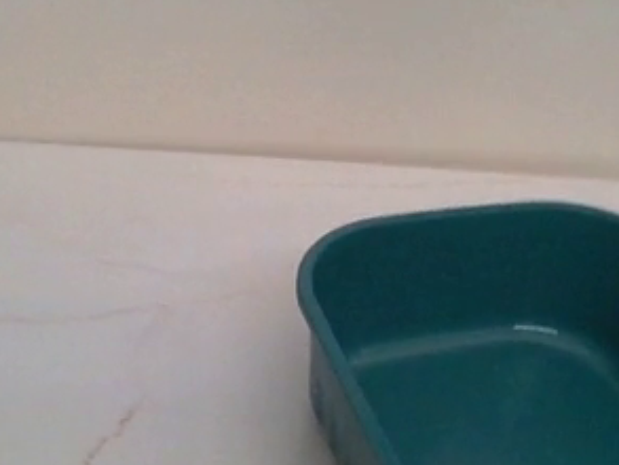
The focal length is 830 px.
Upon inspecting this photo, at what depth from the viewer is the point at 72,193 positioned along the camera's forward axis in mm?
462

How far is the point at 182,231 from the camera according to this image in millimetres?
438

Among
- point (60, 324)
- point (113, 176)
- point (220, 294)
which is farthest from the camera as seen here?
point (113, 176)

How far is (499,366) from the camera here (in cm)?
36.2

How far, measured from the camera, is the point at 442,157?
20.68 inches

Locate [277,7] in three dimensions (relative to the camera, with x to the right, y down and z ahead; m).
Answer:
(-0.018, -0.122, 0.473)

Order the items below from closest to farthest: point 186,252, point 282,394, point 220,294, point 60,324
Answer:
point 282,394
point 60,324
point 220,294
point 186,252

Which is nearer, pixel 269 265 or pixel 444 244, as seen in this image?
pixel 444 244

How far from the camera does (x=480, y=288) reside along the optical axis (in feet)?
1.20

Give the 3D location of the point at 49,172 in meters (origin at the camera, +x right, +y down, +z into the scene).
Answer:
(-0.150, -0.034, 0.480)

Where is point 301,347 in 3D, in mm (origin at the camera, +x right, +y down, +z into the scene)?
(-4, 52, 368)

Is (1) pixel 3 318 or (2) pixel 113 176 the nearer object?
(1) pixel 3 318

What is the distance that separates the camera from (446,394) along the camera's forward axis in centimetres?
34.6

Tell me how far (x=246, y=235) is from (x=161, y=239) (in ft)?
0.14

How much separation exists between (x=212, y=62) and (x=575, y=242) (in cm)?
23.4

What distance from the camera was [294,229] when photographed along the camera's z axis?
44.9 centimetres

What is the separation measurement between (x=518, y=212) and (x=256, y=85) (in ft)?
0.66

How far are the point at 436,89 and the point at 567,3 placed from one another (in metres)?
0.08

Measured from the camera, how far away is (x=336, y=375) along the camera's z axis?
0.849ft

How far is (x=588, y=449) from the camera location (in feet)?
1.07

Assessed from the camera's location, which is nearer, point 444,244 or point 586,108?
point 444,244

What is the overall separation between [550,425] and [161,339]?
0.17 meters

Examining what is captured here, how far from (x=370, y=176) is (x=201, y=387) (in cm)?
20.7
